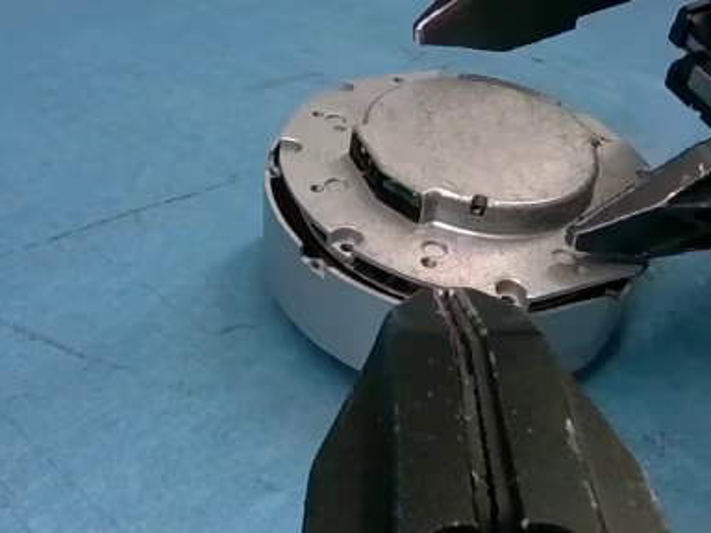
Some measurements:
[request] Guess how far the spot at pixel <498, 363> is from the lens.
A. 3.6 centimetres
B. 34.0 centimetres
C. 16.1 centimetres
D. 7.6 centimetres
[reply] D
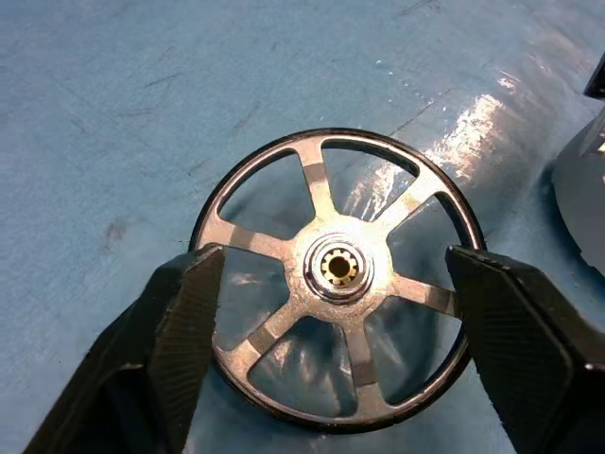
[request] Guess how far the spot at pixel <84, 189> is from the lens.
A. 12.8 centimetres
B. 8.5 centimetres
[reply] A
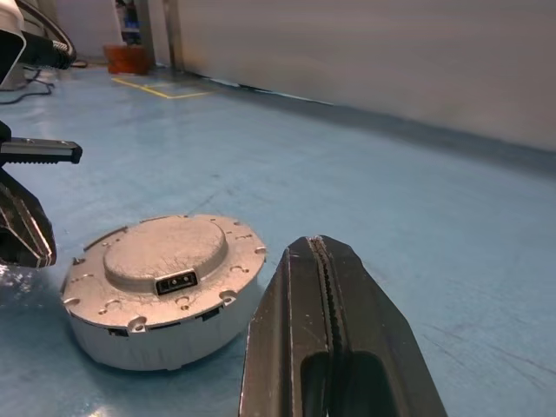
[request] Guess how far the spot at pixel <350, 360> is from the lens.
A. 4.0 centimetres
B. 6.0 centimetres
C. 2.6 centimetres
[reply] B
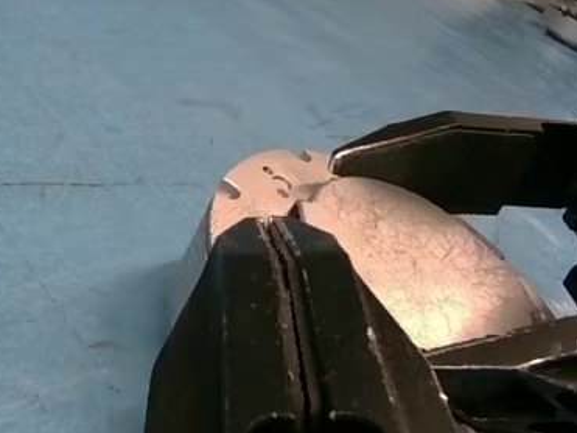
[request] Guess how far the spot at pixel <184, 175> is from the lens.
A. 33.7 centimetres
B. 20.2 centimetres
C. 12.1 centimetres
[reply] B
